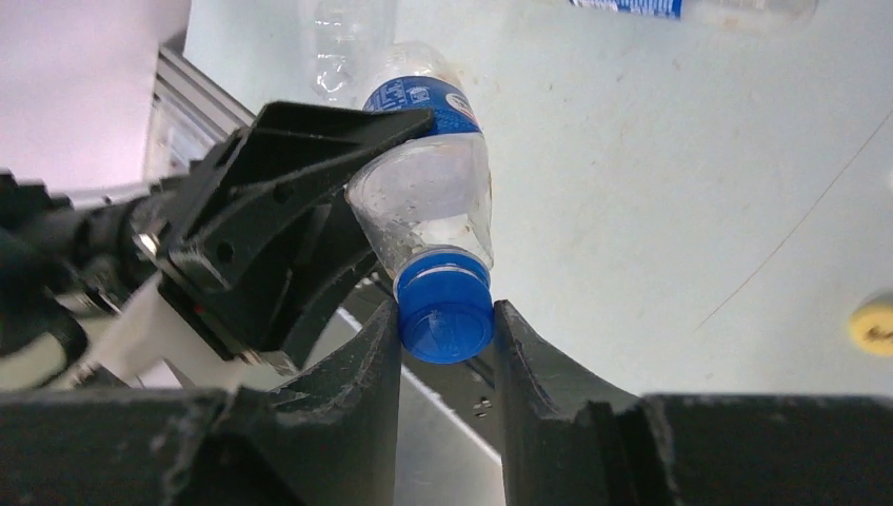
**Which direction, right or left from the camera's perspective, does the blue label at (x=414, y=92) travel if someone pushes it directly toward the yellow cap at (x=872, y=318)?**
Right.

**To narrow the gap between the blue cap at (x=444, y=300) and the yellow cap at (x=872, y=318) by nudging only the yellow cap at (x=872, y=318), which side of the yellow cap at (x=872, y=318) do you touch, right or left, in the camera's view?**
Right.

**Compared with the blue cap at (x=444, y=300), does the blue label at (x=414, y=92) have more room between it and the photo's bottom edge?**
Yes.

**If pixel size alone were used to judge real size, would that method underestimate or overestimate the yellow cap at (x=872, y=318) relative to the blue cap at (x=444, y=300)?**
Underestimate.

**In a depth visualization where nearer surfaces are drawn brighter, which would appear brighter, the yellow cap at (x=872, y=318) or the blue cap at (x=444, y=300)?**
The blue cap.

